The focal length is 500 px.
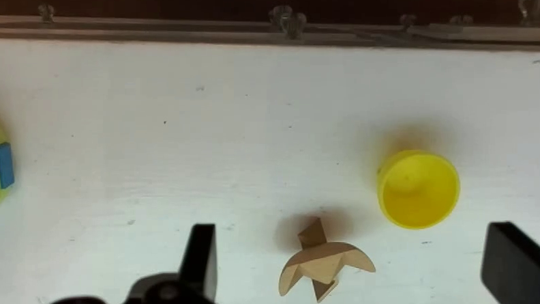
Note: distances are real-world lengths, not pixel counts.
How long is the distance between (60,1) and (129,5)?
161mm

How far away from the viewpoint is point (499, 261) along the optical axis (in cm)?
15.2

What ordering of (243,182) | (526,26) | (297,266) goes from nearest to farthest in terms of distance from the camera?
1. (297,266)
2. (243,182)
3. (526,26)

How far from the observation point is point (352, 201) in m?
0.401

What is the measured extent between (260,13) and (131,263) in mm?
884

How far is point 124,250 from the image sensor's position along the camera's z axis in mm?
411

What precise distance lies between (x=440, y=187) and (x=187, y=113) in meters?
0.196

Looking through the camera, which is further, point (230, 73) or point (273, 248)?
point (273, 248)

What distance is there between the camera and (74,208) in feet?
1.310

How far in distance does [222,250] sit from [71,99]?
16.8 cm

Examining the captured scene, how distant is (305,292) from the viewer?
0.425 metres

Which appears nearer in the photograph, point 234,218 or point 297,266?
point 297,266

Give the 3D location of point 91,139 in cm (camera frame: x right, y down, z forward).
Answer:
(-13.8, -0.9, 38.3)

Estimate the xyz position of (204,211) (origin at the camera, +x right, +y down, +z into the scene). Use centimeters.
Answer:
(-5.3, 4.8, 40.2)

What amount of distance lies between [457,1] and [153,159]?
1013mm

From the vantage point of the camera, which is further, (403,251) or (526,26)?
(526,26)

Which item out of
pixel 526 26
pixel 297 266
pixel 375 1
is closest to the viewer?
pixel 297 266

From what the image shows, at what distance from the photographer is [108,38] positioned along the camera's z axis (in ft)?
1.202

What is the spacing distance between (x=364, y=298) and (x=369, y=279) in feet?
0.064

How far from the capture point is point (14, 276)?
0.417 meters

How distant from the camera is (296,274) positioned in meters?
0.366

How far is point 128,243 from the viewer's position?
0.409 m

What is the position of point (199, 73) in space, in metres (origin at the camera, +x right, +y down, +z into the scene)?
(-0.052, -0.058, 0.370)
